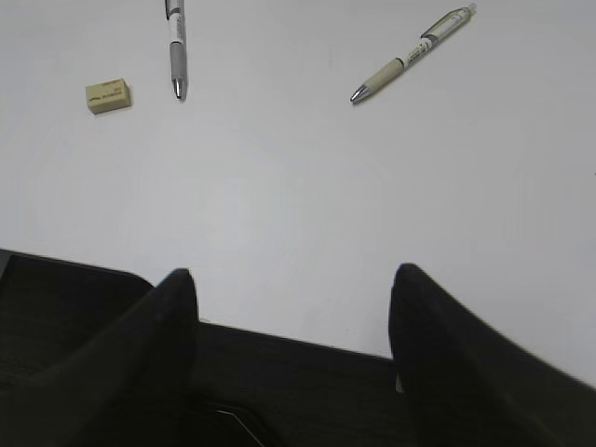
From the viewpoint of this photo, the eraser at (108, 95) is 0.378 meters away.
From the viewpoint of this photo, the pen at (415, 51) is 0.384 meters away.
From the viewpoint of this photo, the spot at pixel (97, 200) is 0.355 meters away.
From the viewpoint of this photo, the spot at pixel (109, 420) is 0.067 meters away.
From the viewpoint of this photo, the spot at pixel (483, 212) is 0.336 meters away.
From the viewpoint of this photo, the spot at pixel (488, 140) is 0.358 meters away.
